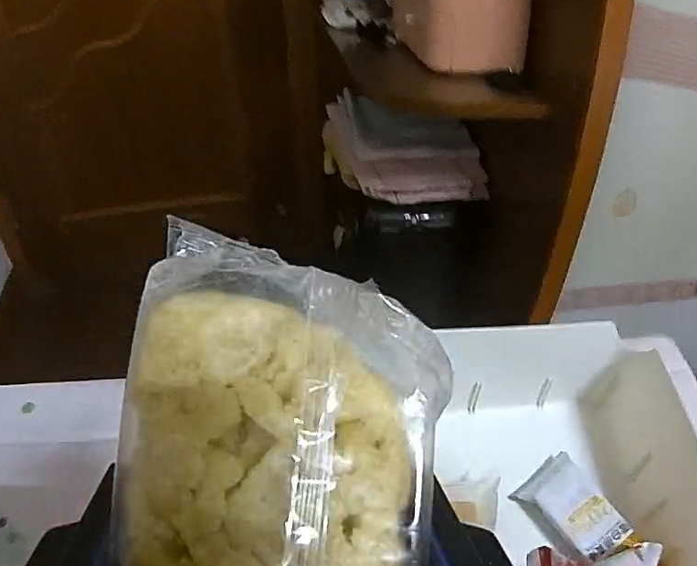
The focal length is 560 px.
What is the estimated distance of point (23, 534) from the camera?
32.0 cm

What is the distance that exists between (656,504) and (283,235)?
4.433ft

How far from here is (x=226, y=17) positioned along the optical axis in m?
1.157

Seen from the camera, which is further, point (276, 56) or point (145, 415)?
point (276, 56)

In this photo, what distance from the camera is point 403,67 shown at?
880mm

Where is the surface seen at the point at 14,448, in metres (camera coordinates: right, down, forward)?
(-0.263, 0.129, 0.374)

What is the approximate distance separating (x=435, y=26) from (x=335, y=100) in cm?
54.1

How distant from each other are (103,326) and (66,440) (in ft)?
3.493

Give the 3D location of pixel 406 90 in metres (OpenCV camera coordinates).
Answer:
(0.092, -0.288, 0.808)

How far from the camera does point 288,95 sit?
4.318ft

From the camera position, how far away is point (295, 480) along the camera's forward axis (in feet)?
0.286

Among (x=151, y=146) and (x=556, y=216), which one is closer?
(x=556, y=216)

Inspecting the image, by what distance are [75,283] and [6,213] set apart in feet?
0.961

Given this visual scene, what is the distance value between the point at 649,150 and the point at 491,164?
332mm

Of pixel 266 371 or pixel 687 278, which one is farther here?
pixel 687 278

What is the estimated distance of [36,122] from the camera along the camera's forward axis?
1217mm

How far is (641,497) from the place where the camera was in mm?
349

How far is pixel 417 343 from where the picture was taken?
10.7 cm

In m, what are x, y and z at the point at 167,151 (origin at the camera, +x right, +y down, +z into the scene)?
(-0.450, -0.341, 1.353)

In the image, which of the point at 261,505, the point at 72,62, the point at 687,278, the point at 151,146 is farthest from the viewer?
the point at 151,146

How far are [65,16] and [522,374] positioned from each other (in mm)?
1221

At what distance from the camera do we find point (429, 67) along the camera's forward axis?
2.814ft

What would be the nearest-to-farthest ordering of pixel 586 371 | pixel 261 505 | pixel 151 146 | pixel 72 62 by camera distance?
pixel 261 505
pixel 586 371
pixel 72 62
pixel 151 146
